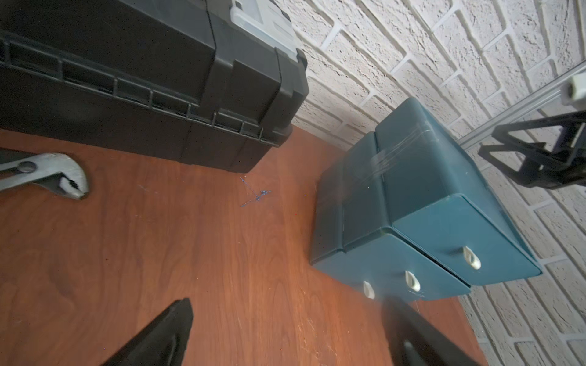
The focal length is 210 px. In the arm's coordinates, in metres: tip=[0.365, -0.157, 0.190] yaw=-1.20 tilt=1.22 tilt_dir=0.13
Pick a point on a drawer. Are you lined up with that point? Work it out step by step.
Drawer: at (456, 226)
Spot straight below the gripper: (192, 336)
Offset right in the picture ≈ 0.195 m
Offset up in the picture ≈ 0.085 m
Picture right, in the arm's axes = (cos(yaw), sin(yaw)) = (cos(-1.20), sin(-1.20)) = (0.362, -0.932)
Picture up, in the arm's axes = (-sin(yaw), cos(yaw)) = (0.932, 0.362)
Move = offset right × picture right + offset up × picture up = 0.195 × (0.362, -0.932) + 0.085 × (0.932, 0.362) = (0.150, -0.151) m
Target = tip + move = (0.365, -0.157) + (0.150, -0.151) = (0.515, -0.308) m
Length of the move = √(0.150² + (-0.151)²) = 0.213 m
Lined up (within 0.02 m)? 0.213 ≥ 0.02, so no
